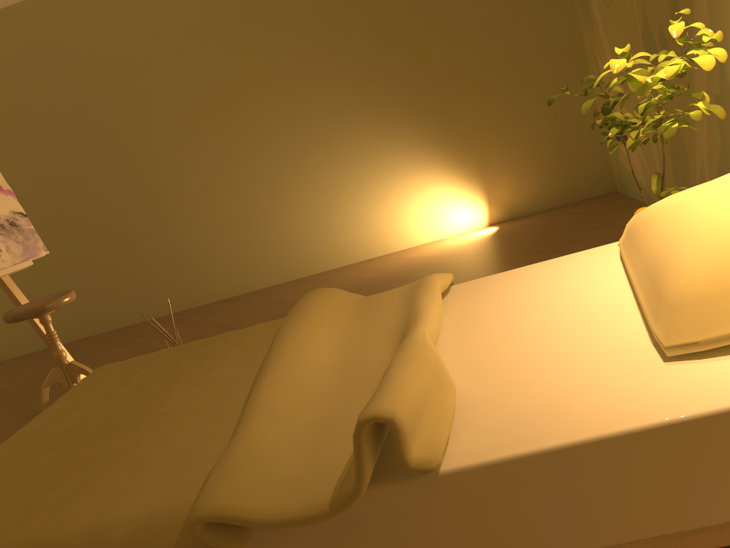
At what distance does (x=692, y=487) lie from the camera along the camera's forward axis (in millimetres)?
972

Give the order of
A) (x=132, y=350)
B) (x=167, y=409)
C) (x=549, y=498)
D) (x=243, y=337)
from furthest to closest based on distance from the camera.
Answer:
(x=132, y=350) → (x=243, y=337) → (x=167, y=409) → (x=549, y=498)

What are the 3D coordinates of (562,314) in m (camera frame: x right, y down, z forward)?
(0.43, 0.09, 1.49)

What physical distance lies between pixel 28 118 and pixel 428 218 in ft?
9.71

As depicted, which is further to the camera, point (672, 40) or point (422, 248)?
point (422, 248)

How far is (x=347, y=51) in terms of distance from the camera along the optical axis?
4.57 m

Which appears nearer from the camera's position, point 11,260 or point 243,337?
point 243,337

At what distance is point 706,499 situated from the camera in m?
0.97

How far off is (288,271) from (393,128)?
1276 mm

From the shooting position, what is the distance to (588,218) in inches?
160

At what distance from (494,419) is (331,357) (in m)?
0.51

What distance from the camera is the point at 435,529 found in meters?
1.02

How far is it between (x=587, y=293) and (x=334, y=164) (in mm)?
3364

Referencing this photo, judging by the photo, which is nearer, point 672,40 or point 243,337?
point 243,337

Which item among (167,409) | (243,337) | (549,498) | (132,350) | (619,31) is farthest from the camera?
(132,350)

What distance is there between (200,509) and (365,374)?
504mm

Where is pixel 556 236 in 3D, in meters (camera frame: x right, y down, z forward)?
(1.09, -0.22, 3.87)

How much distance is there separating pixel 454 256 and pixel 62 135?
2.95m

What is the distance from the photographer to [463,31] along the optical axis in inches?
176

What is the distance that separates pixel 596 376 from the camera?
3.77 feet

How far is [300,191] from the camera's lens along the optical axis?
15.8ft

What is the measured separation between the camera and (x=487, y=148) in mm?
4636

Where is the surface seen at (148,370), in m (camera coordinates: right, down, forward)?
(-0.61, 0.27, 1.92)
